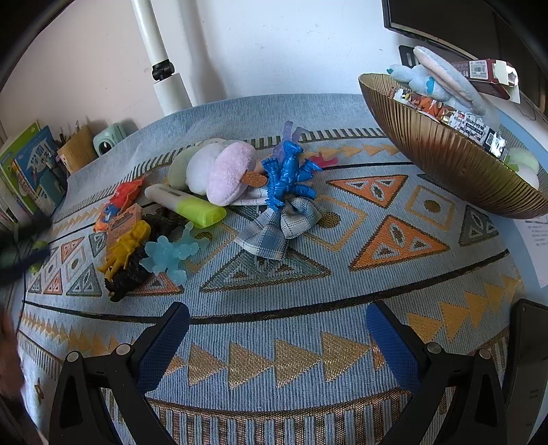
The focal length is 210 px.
[request] what is distance of pixel 379,293 to the camera
In inches, please. Answer in a sentence.
[reply] Pixel 379,293 appears at a camera distance of 4.6 inches.
[request] Are the camera and pixel 420,224 separated by more than 10 inches? (Y/N)
[reply] N
[request] In this picture, how far from the camera is pixel 327,72? In inches, please. Answer in a sentence.
[reply] Along the camera's viewing axis, pixel 327,72 is 11.1 inches out.
[request] depth check: pixel 364,356 vs pixel 348,275, which is farther
Answer in a sentence.
[reply] Of the two, pixel 364,356 and pixel 348,275, the farther is pixel 348,275.
[request] Estimate the camera's range to pixel 331,379. In inches, please. Answer in a sentence.
[reply] Seen from the camera, pixel 331,379 lies at a depth of 3.7 inches.
[request] Guess how far pixel 128,105 is from the lens. In inches, please. Answer in a sentence.
[reply] Seen from the camera, pixel 128,105 lies at a depth of 11.2 inches.
